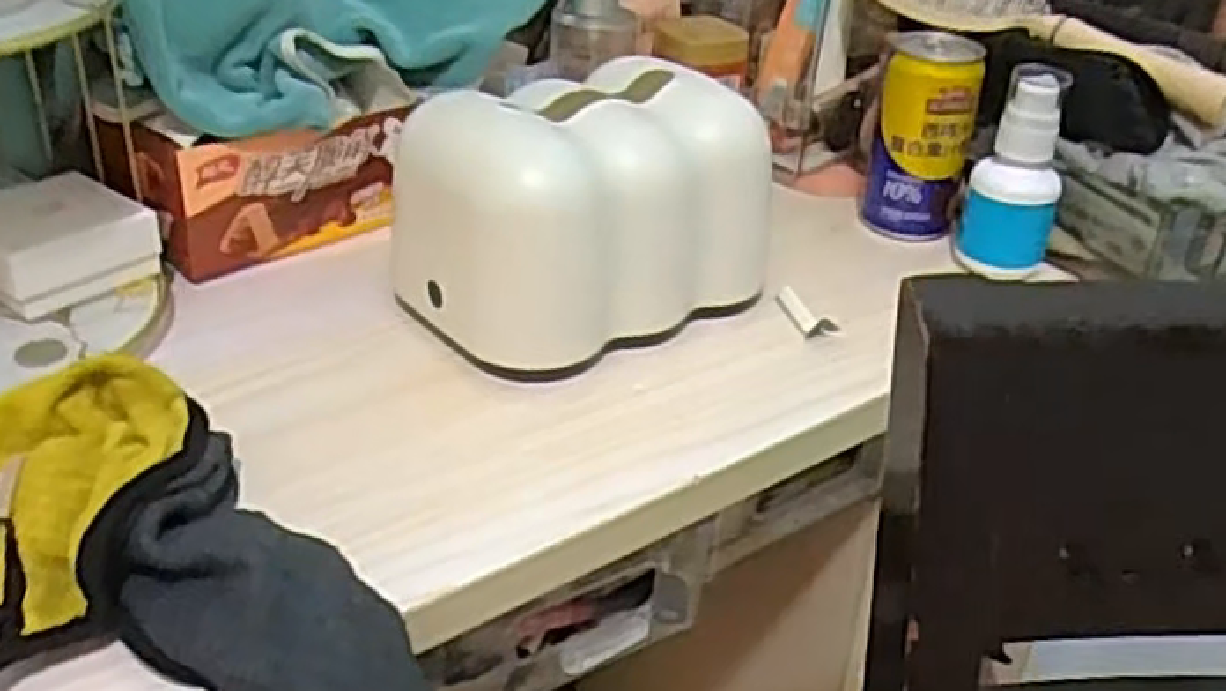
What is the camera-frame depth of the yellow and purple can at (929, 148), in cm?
72.2
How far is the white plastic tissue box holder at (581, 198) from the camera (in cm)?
60.9
